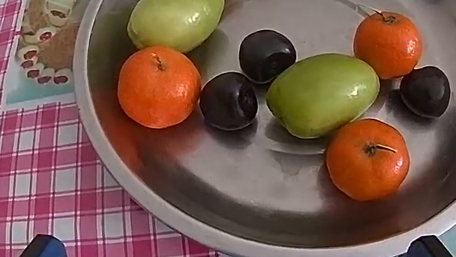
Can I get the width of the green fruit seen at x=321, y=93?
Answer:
Around 35 mm.
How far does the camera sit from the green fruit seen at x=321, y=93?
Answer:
Around 176 mm.
